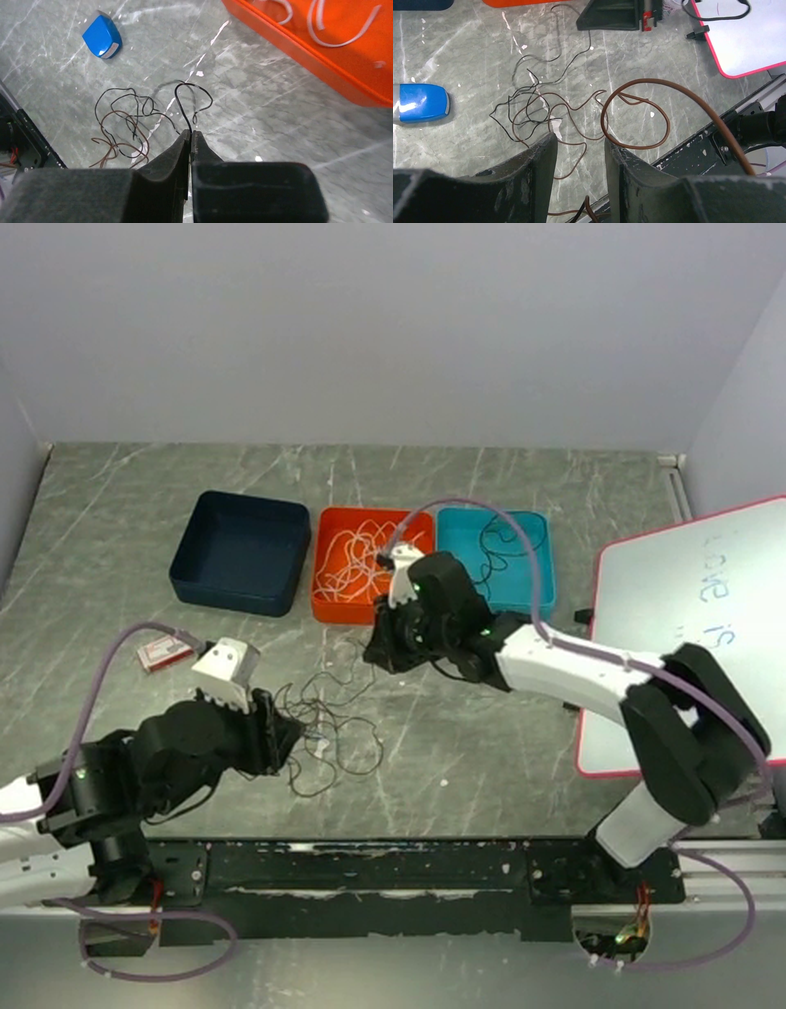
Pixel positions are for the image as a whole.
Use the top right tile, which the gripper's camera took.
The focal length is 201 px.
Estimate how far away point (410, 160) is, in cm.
22.5
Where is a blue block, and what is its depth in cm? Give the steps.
Pixel: (421, 102)
Edges: (421, 83), (421, 122)
Size in the image = 122 - 83 = 39 px
True size: about 4.4 cm
Distance = focal length * true size / size in the image = 201 * 4.4 / 39 = 22.7 cm
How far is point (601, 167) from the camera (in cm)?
30.6
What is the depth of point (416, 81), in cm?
24.4
